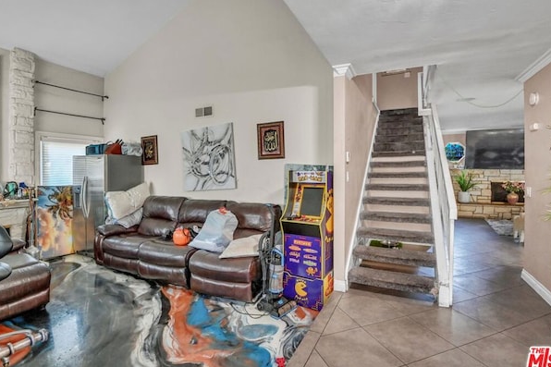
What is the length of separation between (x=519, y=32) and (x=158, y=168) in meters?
5.02

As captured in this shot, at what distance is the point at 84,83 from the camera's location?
553 cm

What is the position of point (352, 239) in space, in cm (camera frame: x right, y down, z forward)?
(93, 68, 354)

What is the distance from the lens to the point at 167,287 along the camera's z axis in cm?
349

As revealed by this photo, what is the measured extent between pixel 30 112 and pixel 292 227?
4.61m

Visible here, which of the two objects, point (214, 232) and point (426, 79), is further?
point (426, 79)

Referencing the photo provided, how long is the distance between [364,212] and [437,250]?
3.67 ft

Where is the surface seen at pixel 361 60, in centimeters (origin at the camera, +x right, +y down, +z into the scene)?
(87, -124, 296)

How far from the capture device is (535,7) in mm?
2021

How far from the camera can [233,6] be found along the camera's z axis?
429 centimetres

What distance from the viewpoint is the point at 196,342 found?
2363mm

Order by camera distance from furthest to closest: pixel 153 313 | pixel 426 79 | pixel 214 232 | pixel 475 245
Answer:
pixel 475 245 > pixel 426 79 > pixel 214 232 > pixel 153 313

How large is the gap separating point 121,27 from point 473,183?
907cm

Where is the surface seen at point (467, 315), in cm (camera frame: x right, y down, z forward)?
(172, 119, 265)

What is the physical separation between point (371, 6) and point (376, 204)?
2868mm

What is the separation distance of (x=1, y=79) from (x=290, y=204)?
482cm

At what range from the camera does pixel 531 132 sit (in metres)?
3.28

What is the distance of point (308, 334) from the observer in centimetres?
243

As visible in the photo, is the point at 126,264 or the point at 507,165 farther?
the point at 507,165

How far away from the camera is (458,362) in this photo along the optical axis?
2.02 m

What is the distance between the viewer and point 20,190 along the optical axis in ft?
14.6

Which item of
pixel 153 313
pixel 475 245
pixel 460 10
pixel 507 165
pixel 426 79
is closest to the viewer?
pixel 460 10
